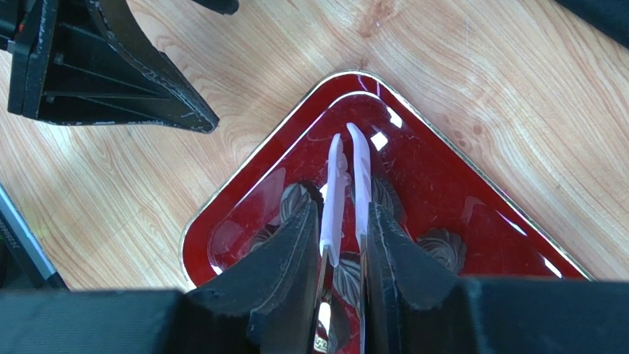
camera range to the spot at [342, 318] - 242mm
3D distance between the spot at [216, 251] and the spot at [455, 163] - 156mm
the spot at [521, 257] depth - 229mm
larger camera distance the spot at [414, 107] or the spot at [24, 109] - The spot at [414, 107]
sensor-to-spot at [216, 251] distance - 277mm
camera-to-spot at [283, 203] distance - 259mm
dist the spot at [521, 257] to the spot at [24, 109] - 246mm
